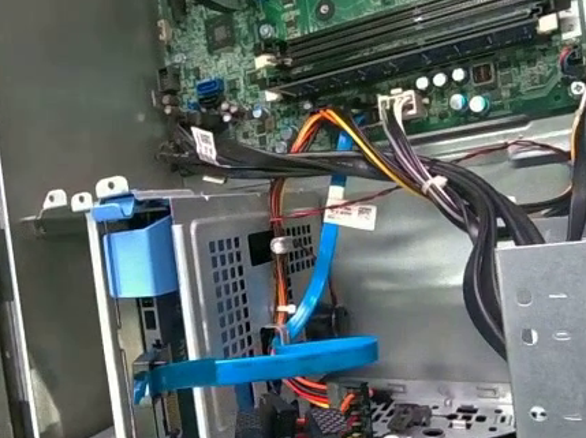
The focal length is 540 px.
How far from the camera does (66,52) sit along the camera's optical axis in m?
0.286

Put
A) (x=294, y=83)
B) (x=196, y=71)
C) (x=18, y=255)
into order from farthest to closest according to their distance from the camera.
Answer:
(x=196, y=71)
(x=294, y=83)
(x=18, y=255)

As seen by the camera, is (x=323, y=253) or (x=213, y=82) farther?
(x=213, y=82)

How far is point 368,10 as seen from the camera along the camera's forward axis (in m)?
0.307

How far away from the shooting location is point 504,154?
28.9cm

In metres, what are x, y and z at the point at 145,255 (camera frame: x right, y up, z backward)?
(-0.057, -0.014, -0.207)

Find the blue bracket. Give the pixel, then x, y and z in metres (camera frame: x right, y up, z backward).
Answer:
(138, 257), at (-0.060, -0.015, -0.208)

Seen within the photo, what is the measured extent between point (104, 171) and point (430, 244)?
0.193 meters

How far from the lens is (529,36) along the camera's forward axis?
262 millimetres

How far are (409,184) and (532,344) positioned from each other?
0.377 ft

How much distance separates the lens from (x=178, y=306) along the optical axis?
0.217 meters

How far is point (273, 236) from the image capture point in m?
0.282

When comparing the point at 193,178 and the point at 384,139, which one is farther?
the point at 193,178

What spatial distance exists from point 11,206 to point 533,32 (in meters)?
0.251

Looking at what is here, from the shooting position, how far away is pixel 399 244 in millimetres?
326

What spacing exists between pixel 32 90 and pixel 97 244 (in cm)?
9.4

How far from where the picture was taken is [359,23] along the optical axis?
0.304m

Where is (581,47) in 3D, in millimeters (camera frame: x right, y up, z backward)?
(133, 80, -261)
